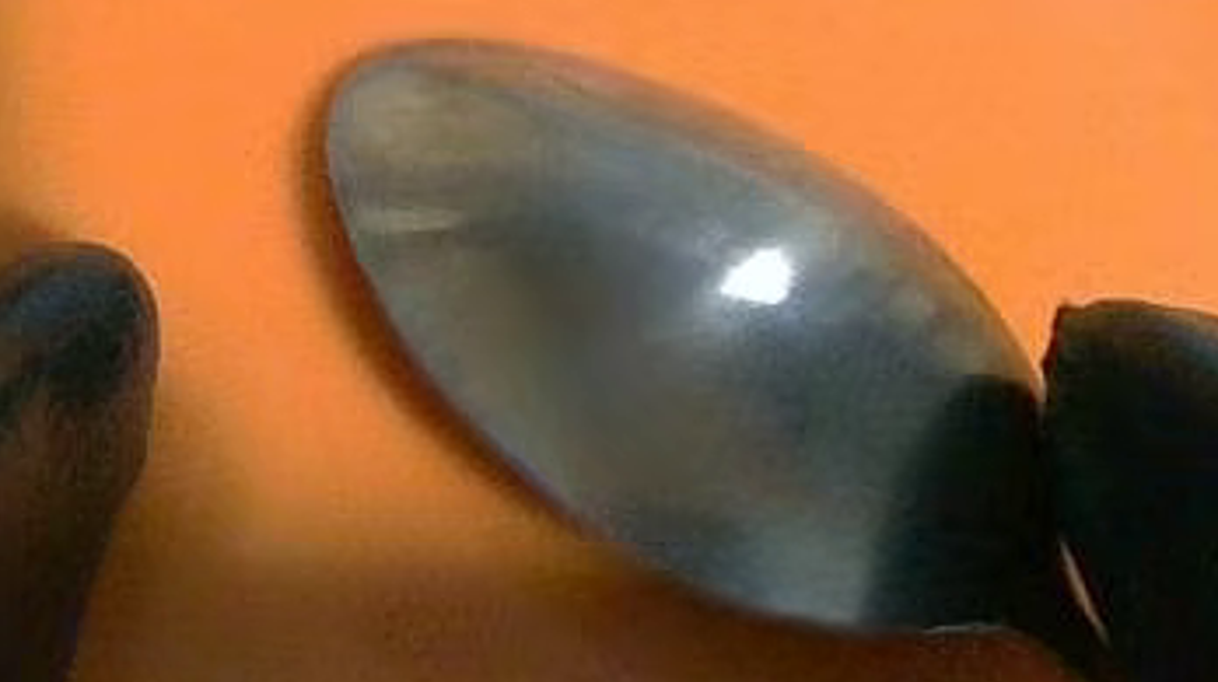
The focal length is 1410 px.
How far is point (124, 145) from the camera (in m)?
0.116
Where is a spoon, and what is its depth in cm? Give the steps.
Location: (684, 320)
Edges: (326, 159), (1052, 522)
Size in pixels = sqrt((1052 - 326)^2 + (522 - 159)^2) = 812 px
Physical size ≈ 5.9 cm
Depth = focal length * physical size / size in pixels = 1410 * 5.9 / 812 = 10.2 cm
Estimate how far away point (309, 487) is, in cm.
10.0
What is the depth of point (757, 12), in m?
0.133
